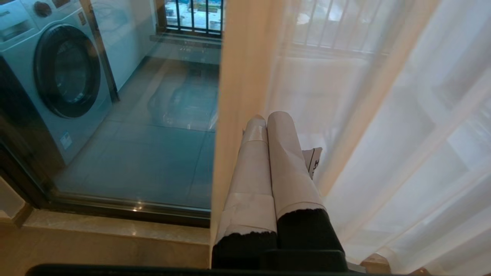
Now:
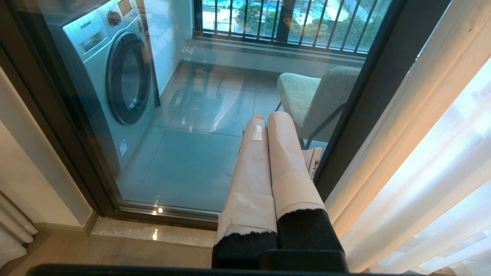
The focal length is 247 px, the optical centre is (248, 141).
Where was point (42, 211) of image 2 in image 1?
out of view
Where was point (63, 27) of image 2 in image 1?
out of view
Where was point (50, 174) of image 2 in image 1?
out of view
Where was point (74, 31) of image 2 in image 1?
out of view
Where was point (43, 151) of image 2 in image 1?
out of view
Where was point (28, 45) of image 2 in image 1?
out of view
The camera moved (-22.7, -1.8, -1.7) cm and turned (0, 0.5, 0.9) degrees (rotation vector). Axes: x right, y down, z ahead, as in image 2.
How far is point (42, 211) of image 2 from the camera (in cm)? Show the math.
Match in image 1: out of view, so can't triangulate
Depth by eye ≈ 100.9 cm
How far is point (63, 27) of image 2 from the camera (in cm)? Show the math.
Match in image 1: out of view, so can't triangulate
Depth by eye ≈ 60.5 cm
